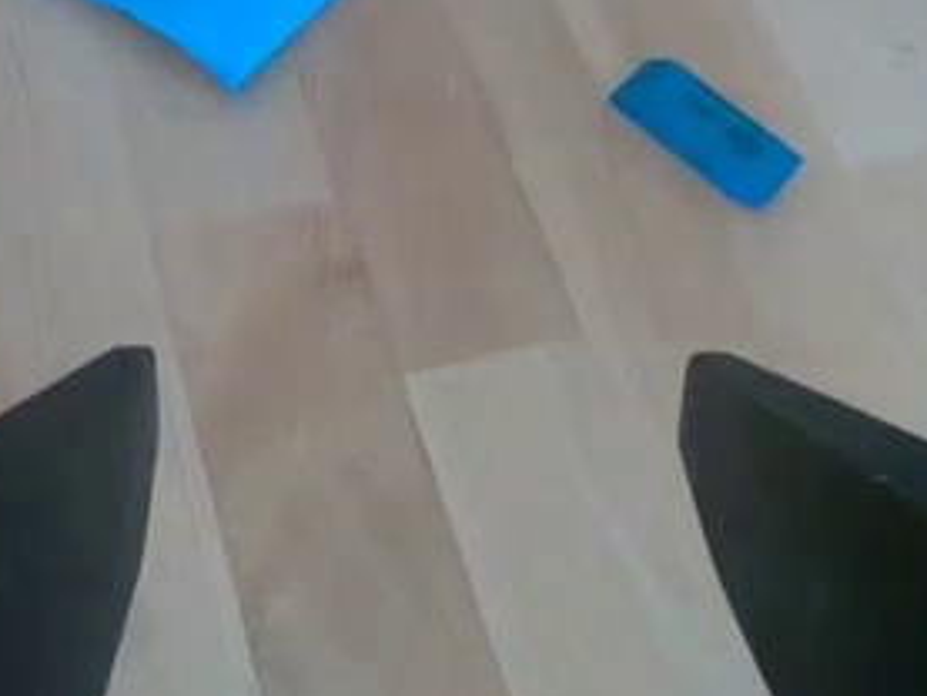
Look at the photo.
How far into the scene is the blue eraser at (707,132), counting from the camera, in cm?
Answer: 28.9 centimeters
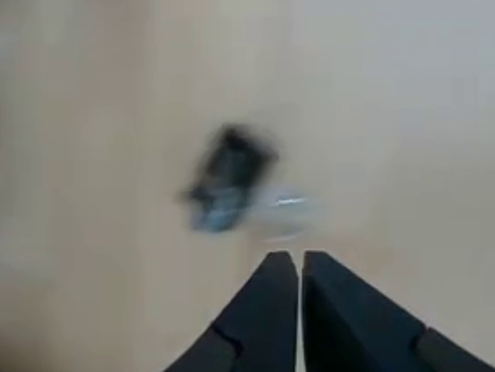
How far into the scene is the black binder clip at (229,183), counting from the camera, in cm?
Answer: 20.3 centimeters
